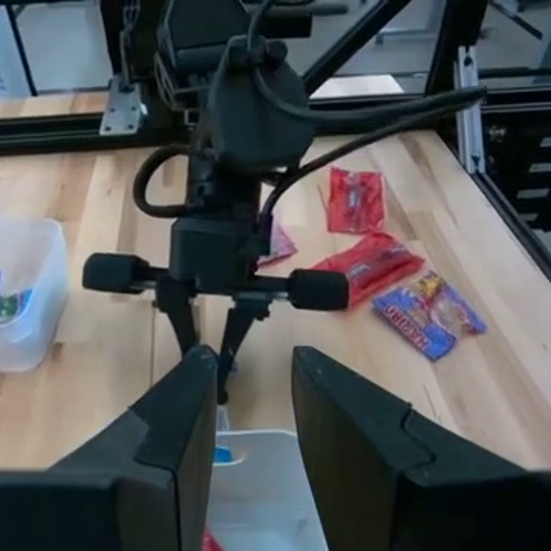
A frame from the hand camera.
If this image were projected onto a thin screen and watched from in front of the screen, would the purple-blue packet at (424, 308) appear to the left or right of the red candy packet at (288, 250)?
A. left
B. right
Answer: B
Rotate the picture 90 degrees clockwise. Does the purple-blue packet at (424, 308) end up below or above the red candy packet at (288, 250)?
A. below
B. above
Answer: A
